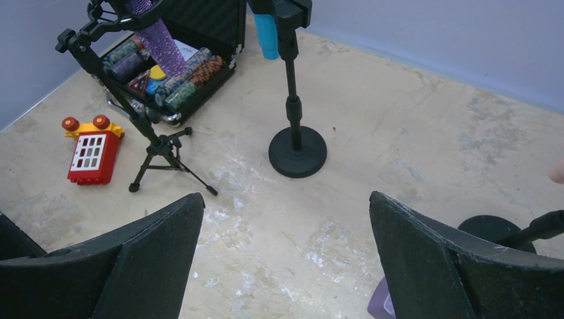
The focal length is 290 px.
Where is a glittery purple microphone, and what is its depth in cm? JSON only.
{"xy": [155, 36], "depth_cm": 36.1}
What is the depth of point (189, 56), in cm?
67.5
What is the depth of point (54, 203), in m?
0.538
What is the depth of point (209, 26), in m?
0.667
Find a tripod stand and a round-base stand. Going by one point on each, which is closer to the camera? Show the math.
Tripod stand: at (75, 42), depth ≈ 29.6 cm
Round-base stand: at (296, 163), depth ≈ 52.4 cm
Comparison: 29.6 < 52.4
Closer to the camera: tripod stand
